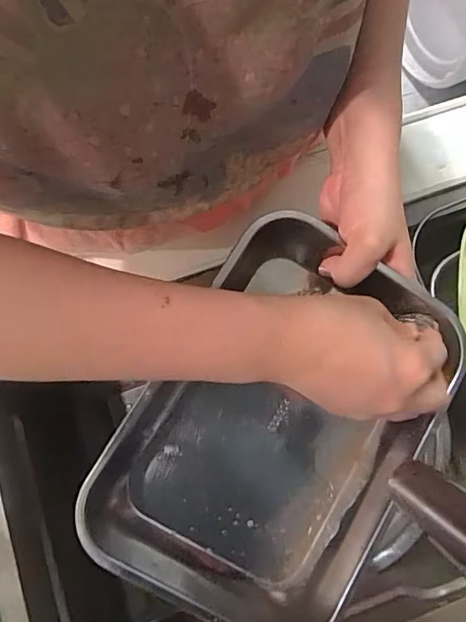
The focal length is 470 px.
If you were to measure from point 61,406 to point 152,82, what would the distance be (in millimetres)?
509

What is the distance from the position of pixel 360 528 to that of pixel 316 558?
0.038m

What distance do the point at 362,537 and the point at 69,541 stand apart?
372mm

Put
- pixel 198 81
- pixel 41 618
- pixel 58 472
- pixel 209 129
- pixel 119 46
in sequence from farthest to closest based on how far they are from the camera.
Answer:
pixel 58 472 > pixel 41 618 > pixel 209 129 > pixel 198 81 > pixel 119 46

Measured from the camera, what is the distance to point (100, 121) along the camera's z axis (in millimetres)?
233

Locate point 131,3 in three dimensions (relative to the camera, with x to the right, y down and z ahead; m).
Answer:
(-0.043, -0.134, 0.206)

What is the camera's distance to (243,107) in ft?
0.941

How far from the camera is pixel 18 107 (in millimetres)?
206

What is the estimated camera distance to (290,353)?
26.3cm

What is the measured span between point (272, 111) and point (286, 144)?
4.3 centimetres

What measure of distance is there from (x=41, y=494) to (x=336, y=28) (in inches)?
21.06

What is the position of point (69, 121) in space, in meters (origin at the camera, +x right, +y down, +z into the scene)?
(-0.075, -0.088, 0.223)

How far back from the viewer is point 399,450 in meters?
0.333

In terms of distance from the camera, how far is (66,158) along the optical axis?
249 mm

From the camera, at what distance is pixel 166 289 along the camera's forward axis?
248mm

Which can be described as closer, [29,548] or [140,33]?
[140,33]

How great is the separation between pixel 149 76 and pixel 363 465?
29.1 centimetres

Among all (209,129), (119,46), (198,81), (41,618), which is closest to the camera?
(119,46)

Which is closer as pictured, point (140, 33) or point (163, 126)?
point (140, 33)

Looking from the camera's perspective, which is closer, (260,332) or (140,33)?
(140,33)

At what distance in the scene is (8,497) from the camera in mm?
488

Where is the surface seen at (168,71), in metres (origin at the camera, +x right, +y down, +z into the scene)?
(-0.032, -0.123, 0.242)

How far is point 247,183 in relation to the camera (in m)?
0.351
